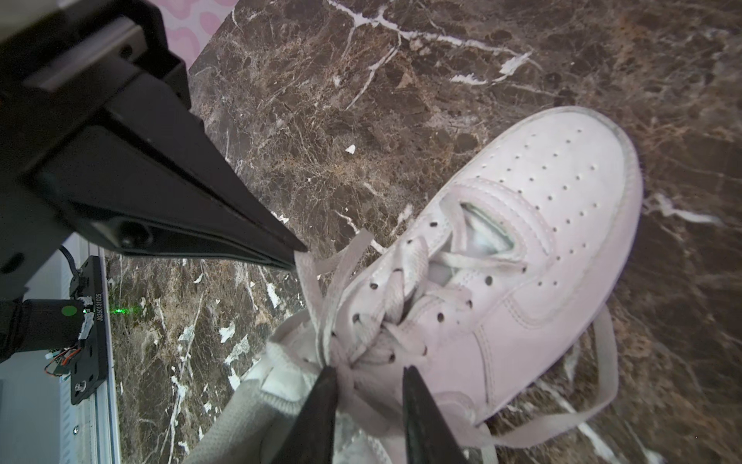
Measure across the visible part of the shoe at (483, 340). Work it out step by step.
Physical size: about 13.6 cm
Opposite edges: (414, 221), (543, 441)
Size in the image = sqrt((543 - 414)^2 + (441 - 221)^2) = 255 px
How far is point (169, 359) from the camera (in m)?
0.298
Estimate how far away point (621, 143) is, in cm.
11.7
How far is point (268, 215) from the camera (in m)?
0.107
